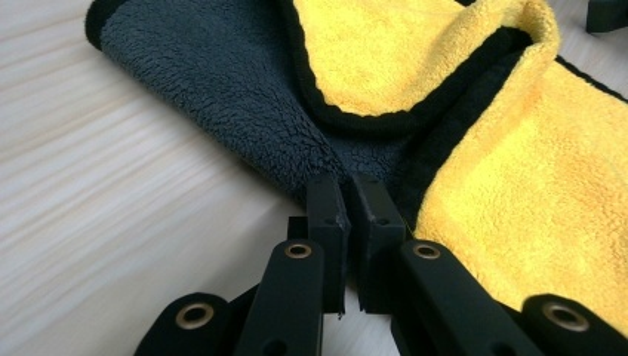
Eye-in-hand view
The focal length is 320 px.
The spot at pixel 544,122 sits 157 millimeters from the camera.
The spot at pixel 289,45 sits 148 millimeters from the camera.
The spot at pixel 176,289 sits 96 millimeters from the camera.
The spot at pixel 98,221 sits 101 millimeters from the camera.
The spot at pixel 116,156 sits 113 millimeters from the camera.
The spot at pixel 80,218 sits 101 millimeters from the camera.
